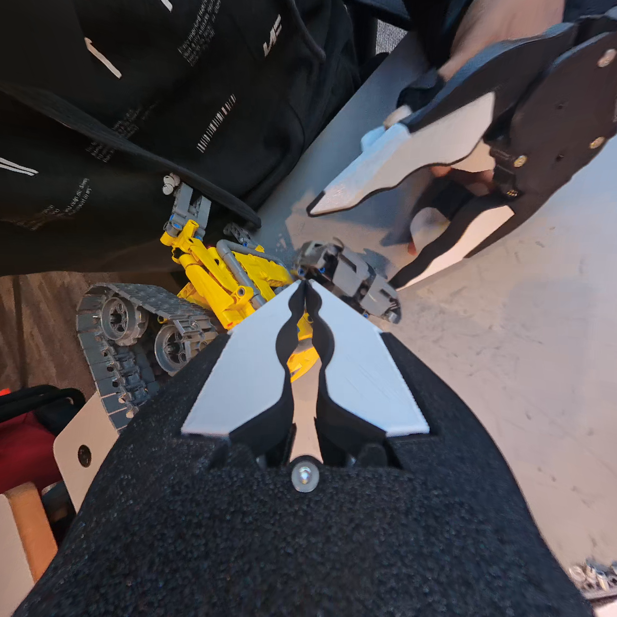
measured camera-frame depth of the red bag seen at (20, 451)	27 inches
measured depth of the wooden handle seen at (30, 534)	15 inches
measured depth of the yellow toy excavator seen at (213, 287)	6 inches
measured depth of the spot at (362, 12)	14 inches
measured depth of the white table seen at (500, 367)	8 inches
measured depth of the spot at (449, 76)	6 inches
